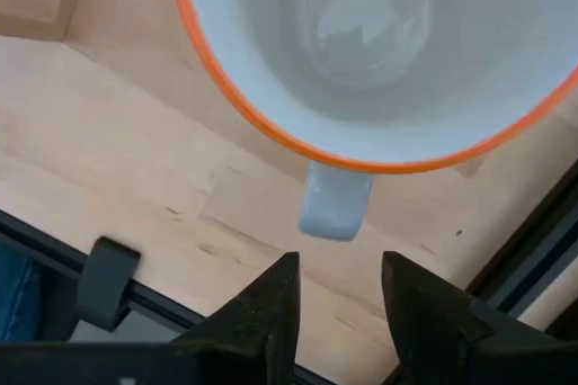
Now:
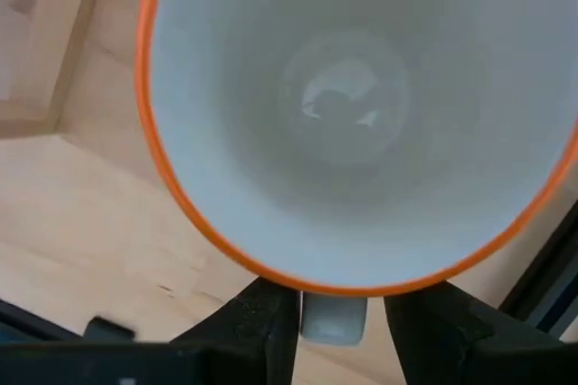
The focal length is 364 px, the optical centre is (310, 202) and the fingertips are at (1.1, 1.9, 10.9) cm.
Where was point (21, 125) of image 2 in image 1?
[29, 24]
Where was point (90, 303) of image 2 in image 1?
[96, 222]
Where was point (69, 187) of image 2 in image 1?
[78, 100]
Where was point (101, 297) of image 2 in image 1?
[107, 217]
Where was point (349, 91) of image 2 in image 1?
out of view
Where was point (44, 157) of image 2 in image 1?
[52, 65]
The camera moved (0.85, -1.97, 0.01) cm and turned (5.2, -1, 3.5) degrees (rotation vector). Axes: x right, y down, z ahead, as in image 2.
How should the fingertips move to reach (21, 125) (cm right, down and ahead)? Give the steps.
Same point in image 1: (29, 24)
Lens distortion: small
With the camera's turn undone = (29, 24) rotated by (-5.2, 1, -3.5) degrees = (40, 81)
Disparity in y = 81 - 125 = -44 px
Pixels from centre = 81 - 202 = -121 px
Depth = (focal length * move down - pixels from centre * move ahead) / disparity = (364 * (-1.97) - (-121) * 0.01) / (-44) = (-717.08 - (-1.21)) / (-44) = -715.87 / (-44) = 16.3 cm
Right of the camera ~ -13.1 cm
Down from the camera ~ -3.5 cm
Offset = (right, down, depth) - fingertips = (-13.1, -3.5, 16.3) - (1.1, 1.9, 10.9) = (-14.2, -5.4, 5.4) cm
Between the fingers? no
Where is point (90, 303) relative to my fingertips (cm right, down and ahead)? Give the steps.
Same point in image 1: (96, 222)
Lens distortion: small
With the camera's turn undone = (96, 222) rotated by (-5.2, 1, -3.5) degrees = (105, 268)
Disparity in y = 268 - 303 = -35 px
Pixels from centre = 268 - 202 = 66 px
Depth = (focal length * move down - pixels from centre * move ahead) / disparity = (364 * (-1.97) - 66 * 0.01) / (-35) = (-717.08 - 0.66) / (-35) = -717.74 / (-35) = 20.5 cm
Right of the camera ~ -12.5 cm
Down from the camera ~ 5.8 cm
Offset = (right, down, depth) - fingertips = (-12.5, 5.8, 20.5) - (1.1, 1.9, 10.9) = (-13.6, 3.9, 9.6) cm
Between the fingers? no
